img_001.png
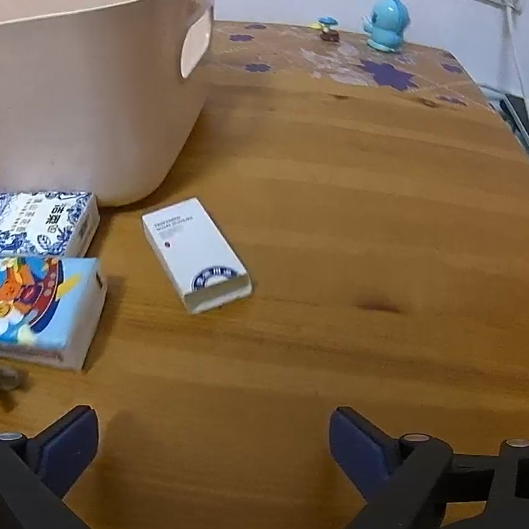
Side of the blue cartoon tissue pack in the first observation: left.
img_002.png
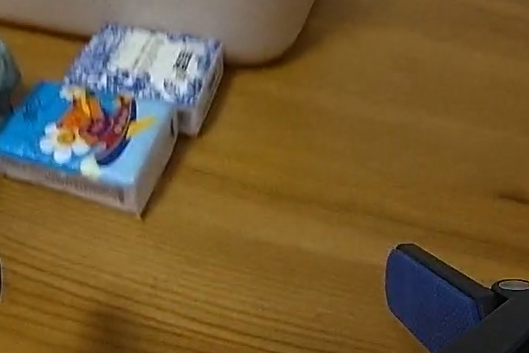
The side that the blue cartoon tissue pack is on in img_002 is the left.
